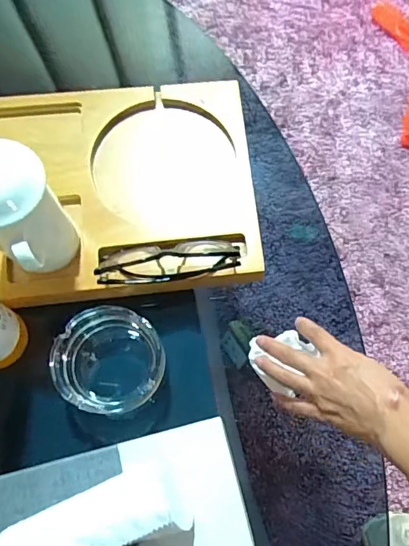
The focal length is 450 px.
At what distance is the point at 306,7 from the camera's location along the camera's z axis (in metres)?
1.429

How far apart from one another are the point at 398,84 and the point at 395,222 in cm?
42.2

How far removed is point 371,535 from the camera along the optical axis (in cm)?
72.9

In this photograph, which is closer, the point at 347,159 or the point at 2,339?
the point at 2,339

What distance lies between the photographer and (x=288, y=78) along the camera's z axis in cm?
127.0

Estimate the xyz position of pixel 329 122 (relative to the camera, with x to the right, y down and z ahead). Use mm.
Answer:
(323, -370, 1192)

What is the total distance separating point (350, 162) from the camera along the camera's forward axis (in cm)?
112.2

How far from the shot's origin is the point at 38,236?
1.587ft

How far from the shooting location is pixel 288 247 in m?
1.021

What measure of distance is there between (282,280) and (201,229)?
502 millimetres

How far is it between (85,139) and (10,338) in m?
0.252

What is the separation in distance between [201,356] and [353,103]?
3.141ft

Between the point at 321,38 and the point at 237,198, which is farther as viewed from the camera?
the point at 321,38

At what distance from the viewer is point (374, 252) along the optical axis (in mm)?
1004

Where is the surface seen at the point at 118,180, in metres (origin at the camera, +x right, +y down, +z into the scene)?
(-0.095, -0.100, 0.562)

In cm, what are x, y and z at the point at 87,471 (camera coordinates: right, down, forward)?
(-10.0, 17.1, 37.6)

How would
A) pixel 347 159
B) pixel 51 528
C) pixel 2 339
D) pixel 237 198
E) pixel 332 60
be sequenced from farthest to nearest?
pixel 332 60
pixel 347 159
pixel 237 198
pixel 2 339
pixel 51 528

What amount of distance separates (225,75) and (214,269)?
1020 mm

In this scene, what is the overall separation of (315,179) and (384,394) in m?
0.834

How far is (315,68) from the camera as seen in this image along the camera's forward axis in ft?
4.214

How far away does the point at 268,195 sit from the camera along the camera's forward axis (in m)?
1.096

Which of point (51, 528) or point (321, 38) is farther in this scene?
point (321, 38)

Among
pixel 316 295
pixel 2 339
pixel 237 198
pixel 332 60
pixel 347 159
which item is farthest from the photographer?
pixel 332 60
